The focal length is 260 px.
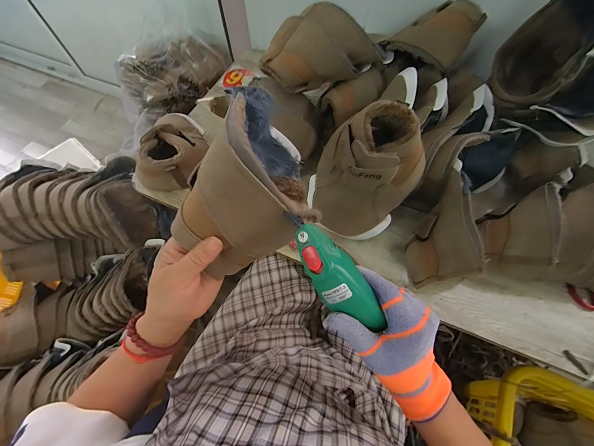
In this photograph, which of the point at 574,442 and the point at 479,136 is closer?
the point at 479,136

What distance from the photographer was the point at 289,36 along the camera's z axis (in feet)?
1.567

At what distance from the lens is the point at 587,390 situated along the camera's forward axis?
0.598 m

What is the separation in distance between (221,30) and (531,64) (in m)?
0.912

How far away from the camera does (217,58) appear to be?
0.878 meters

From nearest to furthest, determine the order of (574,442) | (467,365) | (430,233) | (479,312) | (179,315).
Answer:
(179,315) → (430,233) → (479,312) → (574,442) → (467,365)

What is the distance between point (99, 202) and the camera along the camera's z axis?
2.029ft

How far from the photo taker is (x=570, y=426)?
0.616 meters

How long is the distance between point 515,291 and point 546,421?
0.447 m

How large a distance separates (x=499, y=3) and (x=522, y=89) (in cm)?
19.6

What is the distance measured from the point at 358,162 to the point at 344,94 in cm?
21.1

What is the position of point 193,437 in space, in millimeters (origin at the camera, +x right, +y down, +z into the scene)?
(-83, 171, 211)

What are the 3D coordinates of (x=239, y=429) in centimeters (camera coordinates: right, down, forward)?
(-4.9, 17.7, 22.7)

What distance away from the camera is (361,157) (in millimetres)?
411

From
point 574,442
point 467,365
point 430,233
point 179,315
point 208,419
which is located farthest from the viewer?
point 467,365

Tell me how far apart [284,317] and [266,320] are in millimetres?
49

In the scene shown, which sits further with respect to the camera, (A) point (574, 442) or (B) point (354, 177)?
(A) point (574, 442)

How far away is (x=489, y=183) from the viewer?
60.2 centimetres

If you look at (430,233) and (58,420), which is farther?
(430,233)

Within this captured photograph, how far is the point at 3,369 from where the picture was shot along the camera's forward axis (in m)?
0.637

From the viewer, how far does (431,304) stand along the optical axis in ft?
1.618

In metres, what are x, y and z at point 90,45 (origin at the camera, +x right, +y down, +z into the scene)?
(-1.139, -0.975, 1.455)

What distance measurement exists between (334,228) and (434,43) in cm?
43.1
